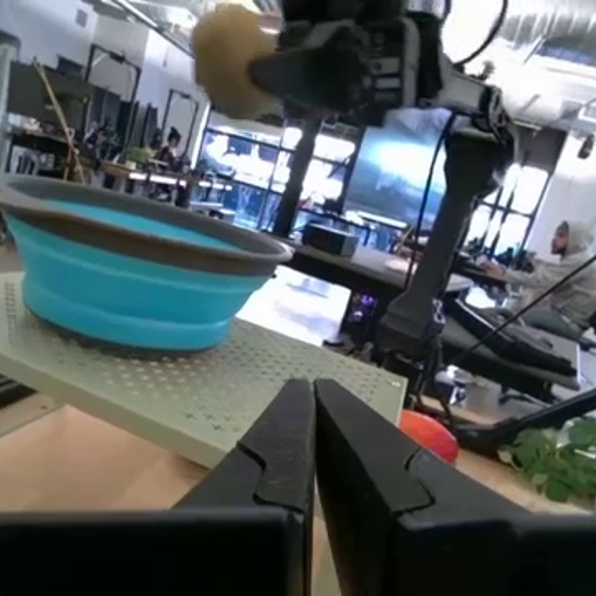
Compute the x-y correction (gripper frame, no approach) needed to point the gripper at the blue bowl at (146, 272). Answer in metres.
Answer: left: 0.071 metres and down: 0.027 metres
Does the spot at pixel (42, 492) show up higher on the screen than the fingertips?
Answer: no
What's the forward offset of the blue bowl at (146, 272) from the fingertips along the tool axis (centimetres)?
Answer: 17.9 centimetres
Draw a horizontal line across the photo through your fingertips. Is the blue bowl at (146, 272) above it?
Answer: yes
